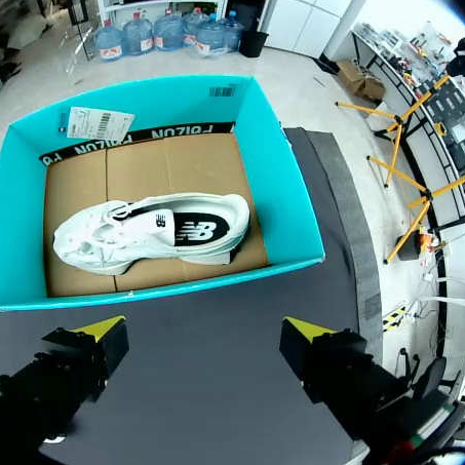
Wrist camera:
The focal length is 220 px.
Operator: What's the shoe's width, in cm?
Robot: ~7.6 centimeters
Operator: Between the paper tag at (88, 122) and the shoe at (197, 228), what's the distance, in cm?
Robot: ~25.3 centimeters
